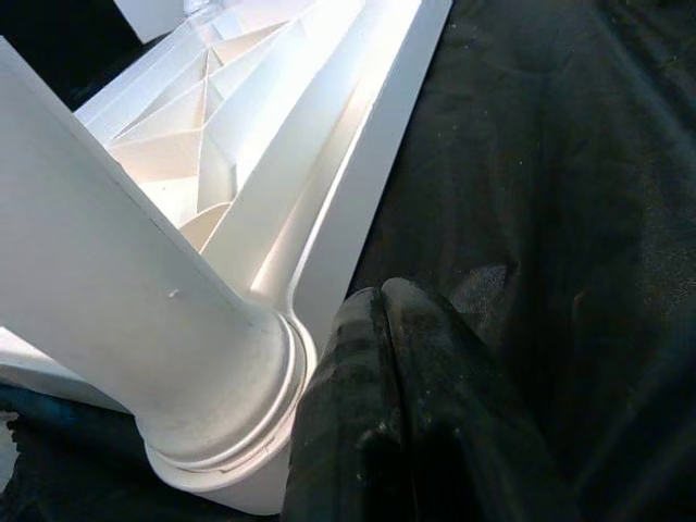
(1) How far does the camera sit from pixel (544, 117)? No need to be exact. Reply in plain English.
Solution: 206 millimetres from the camera.
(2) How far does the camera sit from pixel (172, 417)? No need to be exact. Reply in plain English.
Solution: 103 millimetres from the camera.
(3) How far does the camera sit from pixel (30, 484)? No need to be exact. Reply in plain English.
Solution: 153 millimetres from the camera.
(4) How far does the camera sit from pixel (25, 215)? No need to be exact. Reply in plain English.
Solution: 73 millimetres from the camera.
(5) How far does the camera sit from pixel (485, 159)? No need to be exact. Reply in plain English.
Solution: 199 millimetres from the camera.
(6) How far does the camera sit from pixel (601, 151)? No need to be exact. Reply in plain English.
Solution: 173 millimetres from the camera.
